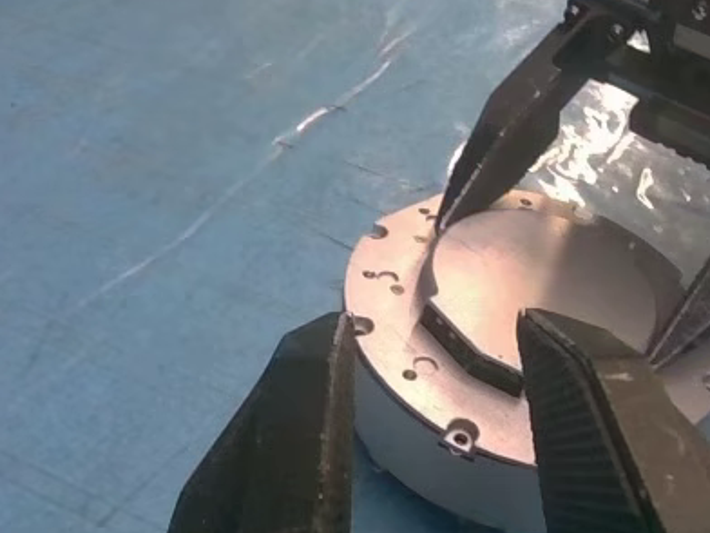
Question: Which is closer: the spot at x=13, y=468, the spot at x=319, y=209?
Answer: The spot at x=13, y=468.

Question: Which is closer: the spot at x=143, y=383, the spot at x=47, y=236?
Answer: The spot at x=143, y=383.

Question: Which is closer: the spot at x=125, y=494, the spot at x=591, y=160?
Answer: The spot at x=125, y=494.

Question: Guess how far the spot at x=120, y=390 is from the lens.
Answer: 7.7 inches.

Question: Give the 3D distance separating the spot at x=13, y=468 and the spot at x=319, y=209.
Answer: 5.2 inches.

